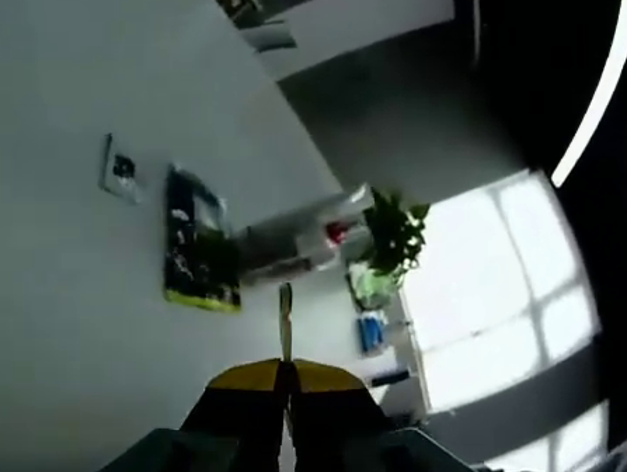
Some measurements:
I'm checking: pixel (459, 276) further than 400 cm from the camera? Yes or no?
No
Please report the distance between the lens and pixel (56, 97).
15.2 cm
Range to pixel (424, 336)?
224.3 cm
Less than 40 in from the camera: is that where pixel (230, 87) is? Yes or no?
Yes
